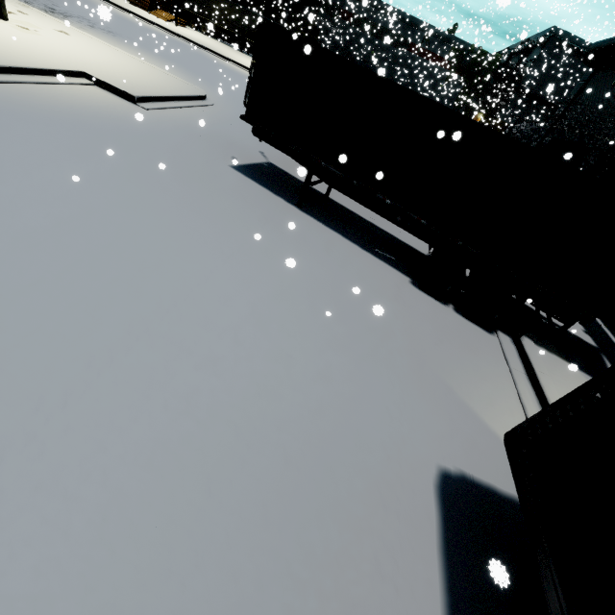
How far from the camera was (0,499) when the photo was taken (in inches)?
100

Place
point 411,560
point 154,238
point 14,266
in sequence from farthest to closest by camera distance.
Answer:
point 154,238, point 14,266, point 411,560

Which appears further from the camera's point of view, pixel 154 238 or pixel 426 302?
pixel 426 302

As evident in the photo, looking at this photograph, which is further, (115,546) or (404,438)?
(404,438)

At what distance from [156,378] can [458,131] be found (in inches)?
268

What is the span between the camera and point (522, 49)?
52000 millimetres

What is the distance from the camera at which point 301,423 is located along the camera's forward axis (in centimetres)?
402

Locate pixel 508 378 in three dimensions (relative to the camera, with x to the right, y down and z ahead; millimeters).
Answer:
(4227, 1483, 6457)

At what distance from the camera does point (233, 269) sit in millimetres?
5875

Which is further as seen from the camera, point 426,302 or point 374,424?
point 426,302

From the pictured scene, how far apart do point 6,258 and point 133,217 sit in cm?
214

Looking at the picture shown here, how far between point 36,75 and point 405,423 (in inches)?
543

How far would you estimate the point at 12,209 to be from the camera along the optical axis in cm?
500

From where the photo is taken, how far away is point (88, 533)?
259cm

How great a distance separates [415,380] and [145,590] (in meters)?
4.44

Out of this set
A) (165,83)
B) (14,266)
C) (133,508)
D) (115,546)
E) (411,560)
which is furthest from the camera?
(165,83)

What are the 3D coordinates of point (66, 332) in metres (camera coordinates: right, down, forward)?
(-2.97, 0.31, 3.79)

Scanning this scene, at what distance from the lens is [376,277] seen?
768 centimetres

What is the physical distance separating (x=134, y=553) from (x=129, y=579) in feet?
0.55

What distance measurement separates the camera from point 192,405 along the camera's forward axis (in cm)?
369

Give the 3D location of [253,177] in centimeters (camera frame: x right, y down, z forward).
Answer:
(-170, -407, 961)

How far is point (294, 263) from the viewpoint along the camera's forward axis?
497cm

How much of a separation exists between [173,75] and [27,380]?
16660 millimetres
